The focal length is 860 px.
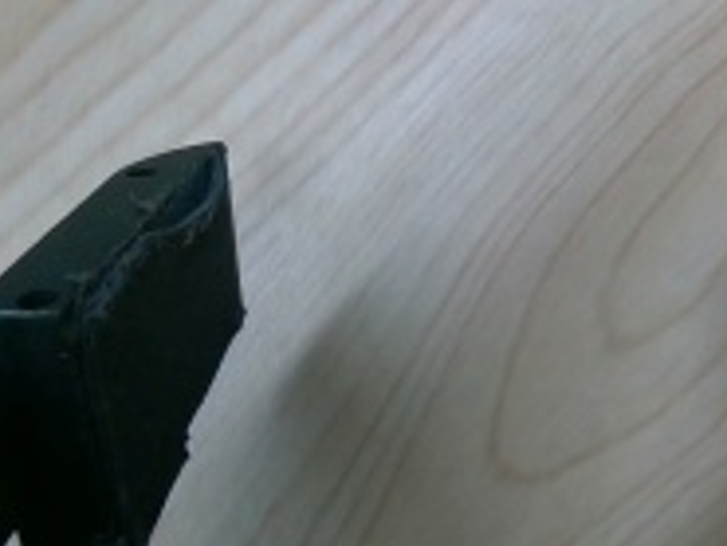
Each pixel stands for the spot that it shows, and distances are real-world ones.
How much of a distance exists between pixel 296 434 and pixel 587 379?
1.49 inches

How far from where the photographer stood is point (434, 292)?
0.375 feet

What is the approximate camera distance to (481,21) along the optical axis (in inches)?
4.93

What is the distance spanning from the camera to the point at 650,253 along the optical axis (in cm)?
10.9

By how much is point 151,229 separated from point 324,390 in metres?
0.040

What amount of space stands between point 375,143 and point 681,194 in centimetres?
4.4

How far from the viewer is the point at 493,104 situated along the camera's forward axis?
121 mm

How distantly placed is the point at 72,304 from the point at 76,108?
0.244 ft

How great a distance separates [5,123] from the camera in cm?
13.8

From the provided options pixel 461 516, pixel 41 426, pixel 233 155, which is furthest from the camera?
pixel 233 155

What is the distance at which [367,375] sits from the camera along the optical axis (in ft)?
0.371

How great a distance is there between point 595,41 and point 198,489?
8.2cm

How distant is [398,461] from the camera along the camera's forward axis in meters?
0.109

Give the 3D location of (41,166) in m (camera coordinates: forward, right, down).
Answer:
(0.134, -0.048, -0.016)

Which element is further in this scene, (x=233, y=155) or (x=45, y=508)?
(x=233, y=155)

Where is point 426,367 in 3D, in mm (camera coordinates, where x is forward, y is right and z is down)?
(112, 8, 12)

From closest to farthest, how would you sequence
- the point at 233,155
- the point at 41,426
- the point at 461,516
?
the point at 41,426
the point at 461,516
the point at 233,155

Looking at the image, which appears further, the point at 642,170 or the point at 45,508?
the point at 642,170

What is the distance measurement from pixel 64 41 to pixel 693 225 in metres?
0.101

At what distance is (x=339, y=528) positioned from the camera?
4.25 inches

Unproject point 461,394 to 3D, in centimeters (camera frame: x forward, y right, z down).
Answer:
(10.9, 1.3, 1.5)

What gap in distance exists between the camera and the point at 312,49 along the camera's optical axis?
0.130 metres
